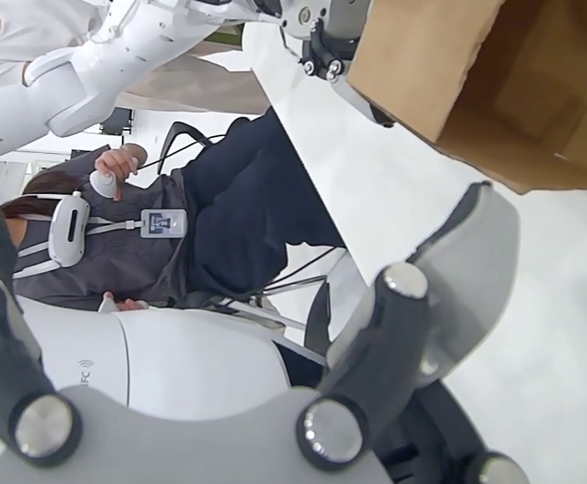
**Give me the direct distance from point (340, 111) to point (406, 330). Use meters.**
0.34 m

**What depth would a depth sensor at the camera report for point (406, 330), in meters?**
0.08 m

**Who's farther from the camera here, point (460, 239) or point (39, 288)?**
point (39, 288)

**What distance separates point (39, 288) from point (460, 239), in meters?**
0.93 m

